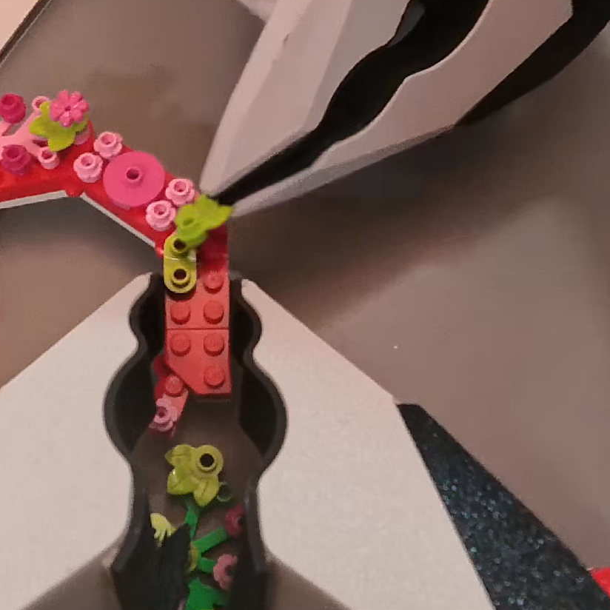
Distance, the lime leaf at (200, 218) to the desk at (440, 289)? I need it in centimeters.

7.5 cm

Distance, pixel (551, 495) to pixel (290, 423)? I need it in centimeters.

9.7 cm

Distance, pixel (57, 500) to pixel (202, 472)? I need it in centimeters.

6.6 cm

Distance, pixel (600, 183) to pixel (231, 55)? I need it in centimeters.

12.2 cm

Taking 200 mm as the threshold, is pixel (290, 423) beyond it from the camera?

No

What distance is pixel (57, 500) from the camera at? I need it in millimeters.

71 mm

